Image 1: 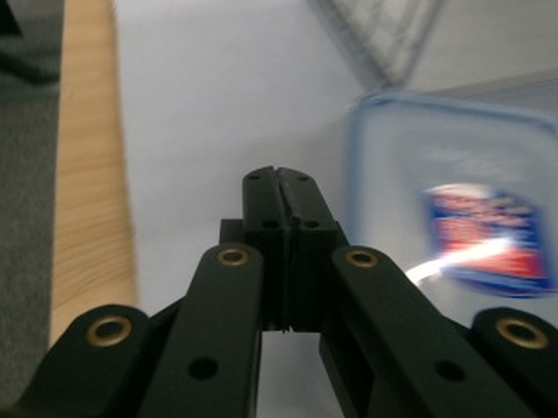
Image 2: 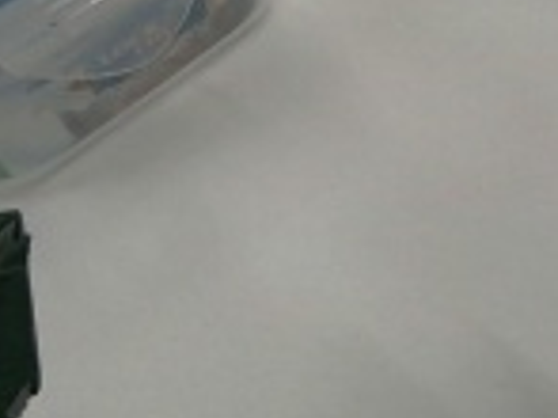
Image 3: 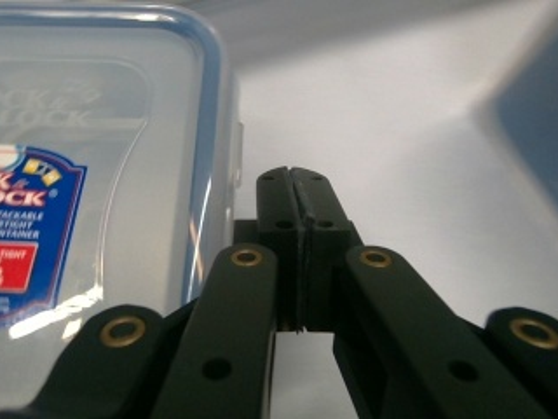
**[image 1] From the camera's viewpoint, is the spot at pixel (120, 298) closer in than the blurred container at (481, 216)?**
yes

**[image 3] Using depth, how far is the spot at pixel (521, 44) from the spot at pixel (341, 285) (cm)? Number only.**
16.3

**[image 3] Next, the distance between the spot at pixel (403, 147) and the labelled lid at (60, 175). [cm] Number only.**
12.4

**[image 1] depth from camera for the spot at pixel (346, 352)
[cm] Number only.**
7.6

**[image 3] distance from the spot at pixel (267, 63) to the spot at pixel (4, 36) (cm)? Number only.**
10.7

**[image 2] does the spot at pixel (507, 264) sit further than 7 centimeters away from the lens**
yes

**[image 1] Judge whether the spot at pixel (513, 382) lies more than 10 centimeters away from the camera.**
no

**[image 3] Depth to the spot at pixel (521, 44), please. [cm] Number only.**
17.4

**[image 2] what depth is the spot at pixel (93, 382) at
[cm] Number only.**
14.8

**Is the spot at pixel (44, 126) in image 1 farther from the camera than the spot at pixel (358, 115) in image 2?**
yes

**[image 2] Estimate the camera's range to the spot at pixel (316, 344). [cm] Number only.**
14.6

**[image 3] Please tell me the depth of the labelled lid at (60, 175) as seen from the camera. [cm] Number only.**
12.2

